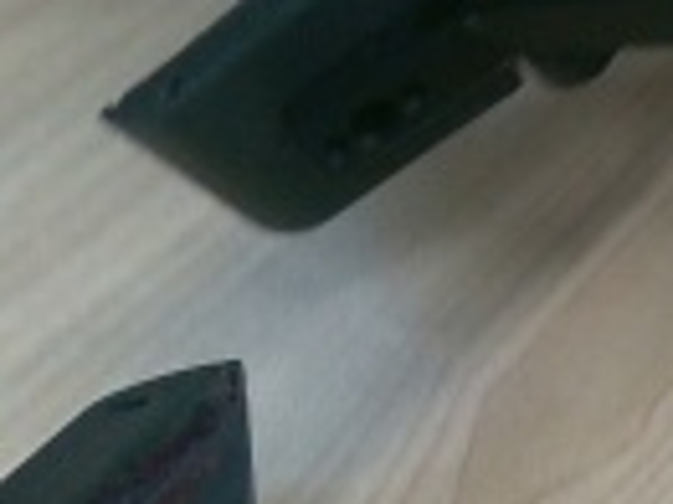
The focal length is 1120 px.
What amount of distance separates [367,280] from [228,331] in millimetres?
23

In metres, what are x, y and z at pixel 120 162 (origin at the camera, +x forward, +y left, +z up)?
(0.197, 0.034, 0.014)

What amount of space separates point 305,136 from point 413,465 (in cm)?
5.7

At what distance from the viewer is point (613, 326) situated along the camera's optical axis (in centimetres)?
17.7

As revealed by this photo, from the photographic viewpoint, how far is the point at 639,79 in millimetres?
217

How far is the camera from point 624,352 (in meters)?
0.17

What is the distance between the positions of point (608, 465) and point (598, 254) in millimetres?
41

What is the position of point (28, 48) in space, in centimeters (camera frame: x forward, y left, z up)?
(21.4, 5.1, 3.4)

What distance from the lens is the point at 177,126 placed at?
124 mm

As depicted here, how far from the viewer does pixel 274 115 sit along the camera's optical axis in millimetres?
124

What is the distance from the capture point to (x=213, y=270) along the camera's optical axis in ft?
0.60

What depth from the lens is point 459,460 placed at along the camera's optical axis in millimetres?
161

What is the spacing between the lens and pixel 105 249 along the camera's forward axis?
0.18 m

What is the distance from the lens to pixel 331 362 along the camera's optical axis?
172 millimetres

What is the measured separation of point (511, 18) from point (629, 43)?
0.039 feet

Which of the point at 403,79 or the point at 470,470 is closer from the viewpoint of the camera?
the point at 403,79

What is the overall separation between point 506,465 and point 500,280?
0.04 metres

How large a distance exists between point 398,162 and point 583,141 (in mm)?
84

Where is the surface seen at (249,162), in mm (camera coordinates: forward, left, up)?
(127, 9, 9)

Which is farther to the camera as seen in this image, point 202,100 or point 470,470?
point 470,470
